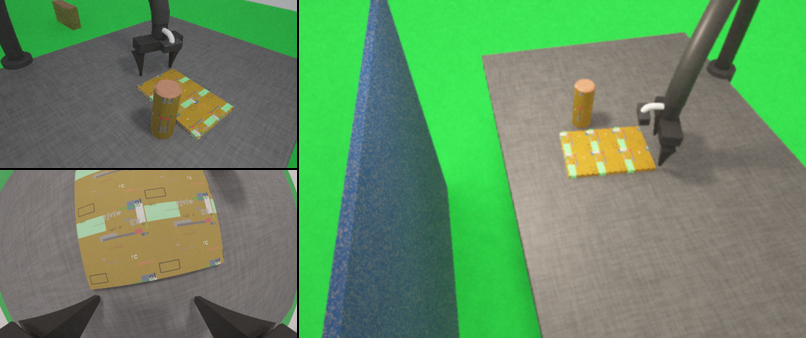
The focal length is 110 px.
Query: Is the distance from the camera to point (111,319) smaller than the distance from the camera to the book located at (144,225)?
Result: No
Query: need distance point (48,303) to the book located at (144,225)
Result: 19.4 centimetres
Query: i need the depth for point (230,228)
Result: 11.8 centimetres
